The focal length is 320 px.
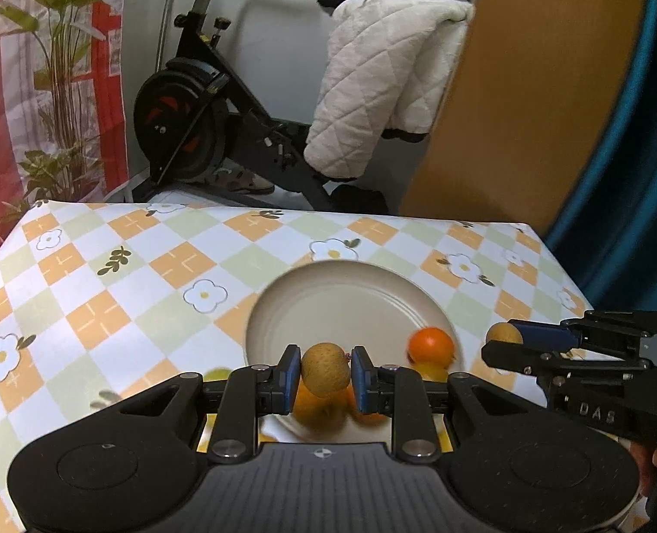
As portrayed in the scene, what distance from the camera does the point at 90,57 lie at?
0.55 m

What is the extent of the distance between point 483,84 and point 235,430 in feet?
2.03

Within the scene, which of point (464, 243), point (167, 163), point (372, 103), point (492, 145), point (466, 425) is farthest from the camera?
point (167, 163)

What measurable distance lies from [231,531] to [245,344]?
0.21m

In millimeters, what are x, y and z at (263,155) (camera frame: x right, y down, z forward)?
(-219, -379, 1039)

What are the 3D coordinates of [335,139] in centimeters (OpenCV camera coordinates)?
(1.7, -29.7, 71.8)

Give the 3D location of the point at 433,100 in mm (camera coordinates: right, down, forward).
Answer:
(251, -399, 672)

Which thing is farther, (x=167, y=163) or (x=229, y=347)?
(x=167, y=163)

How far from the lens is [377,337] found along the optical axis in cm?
30.1

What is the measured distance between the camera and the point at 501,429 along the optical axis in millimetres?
60

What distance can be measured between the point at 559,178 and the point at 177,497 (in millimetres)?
716

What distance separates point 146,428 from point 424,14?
2.617ft

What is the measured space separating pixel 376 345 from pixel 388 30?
650 millimetres

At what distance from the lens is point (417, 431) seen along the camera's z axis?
6.7 cm

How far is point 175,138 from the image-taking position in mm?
1049

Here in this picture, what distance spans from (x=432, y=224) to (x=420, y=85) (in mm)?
398

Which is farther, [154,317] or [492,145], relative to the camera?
[492,145]

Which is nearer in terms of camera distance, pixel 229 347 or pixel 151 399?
pixel 151 399

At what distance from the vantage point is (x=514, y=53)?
15.90 inches

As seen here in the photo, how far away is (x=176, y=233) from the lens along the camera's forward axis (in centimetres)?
36.0

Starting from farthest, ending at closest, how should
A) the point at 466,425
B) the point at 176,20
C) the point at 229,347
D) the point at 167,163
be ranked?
the point at 167,163 → the point at 176,20 → the point at 229,347 → the point at 466,425

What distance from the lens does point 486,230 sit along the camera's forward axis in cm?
51.5

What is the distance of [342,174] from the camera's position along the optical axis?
78.3cm
